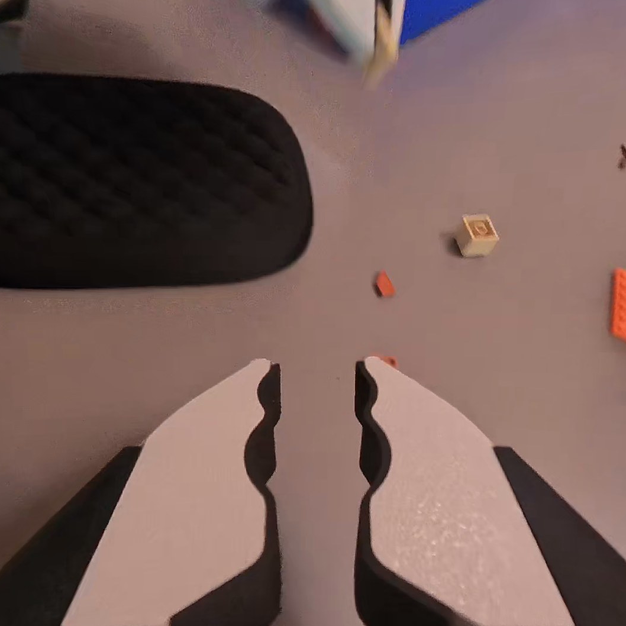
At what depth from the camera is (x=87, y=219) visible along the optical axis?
222mm

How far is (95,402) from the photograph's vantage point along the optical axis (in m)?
0.193

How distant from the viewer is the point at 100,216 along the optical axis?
0.733 feet

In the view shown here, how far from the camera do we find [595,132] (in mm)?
369

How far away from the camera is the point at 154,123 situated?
0.264 meters

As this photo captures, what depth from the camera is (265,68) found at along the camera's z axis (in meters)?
0.342

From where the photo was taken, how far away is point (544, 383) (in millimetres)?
236

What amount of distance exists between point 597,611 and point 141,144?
26.1 centimetres

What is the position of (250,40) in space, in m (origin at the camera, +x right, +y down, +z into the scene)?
(-0.041, -0.174, 0.356)

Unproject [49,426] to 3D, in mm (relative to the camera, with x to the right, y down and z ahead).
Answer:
(-104, 47, 185)

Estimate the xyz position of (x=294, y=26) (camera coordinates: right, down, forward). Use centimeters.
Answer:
(-1.2, -19.2, 37.5)

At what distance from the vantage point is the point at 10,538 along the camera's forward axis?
15.9 centimetres

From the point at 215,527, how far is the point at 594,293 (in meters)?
0.275

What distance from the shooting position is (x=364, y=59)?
192 mm

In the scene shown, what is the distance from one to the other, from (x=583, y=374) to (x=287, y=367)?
6.07 inches
